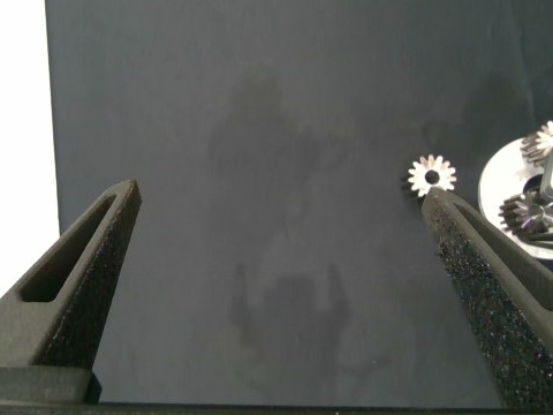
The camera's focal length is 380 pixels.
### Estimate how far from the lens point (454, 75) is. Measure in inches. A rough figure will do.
18 in

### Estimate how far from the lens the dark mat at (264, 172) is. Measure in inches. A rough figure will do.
18 in

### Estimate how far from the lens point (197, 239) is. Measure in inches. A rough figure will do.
18 in

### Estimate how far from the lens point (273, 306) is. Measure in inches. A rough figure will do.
17 in

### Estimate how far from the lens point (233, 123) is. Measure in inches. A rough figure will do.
18 in

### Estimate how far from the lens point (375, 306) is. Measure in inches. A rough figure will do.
17 in

